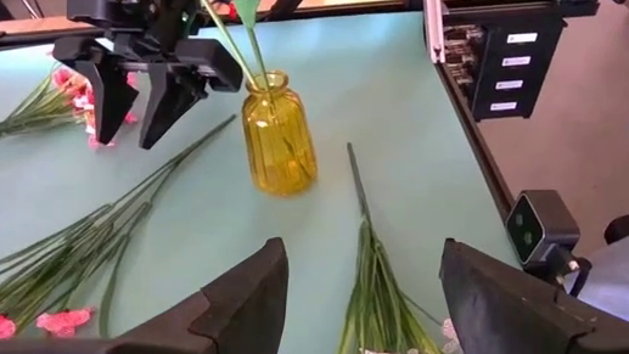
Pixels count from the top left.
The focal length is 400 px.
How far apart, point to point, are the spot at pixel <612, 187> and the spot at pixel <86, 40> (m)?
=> Just about 1.655 meters.
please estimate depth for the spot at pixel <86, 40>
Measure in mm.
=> The spot at pixel <86, 40> sits about 394 millimeters away.
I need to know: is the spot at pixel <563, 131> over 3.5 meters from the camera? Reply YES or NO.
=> NO
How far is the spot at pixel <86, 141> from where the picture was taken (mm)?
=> Its depth is about 474 millimeters.
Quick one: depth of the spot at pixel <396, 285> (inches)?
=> 11.0 inches, roughly.
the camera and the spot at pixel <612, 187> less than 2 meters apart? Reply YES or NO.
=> YES
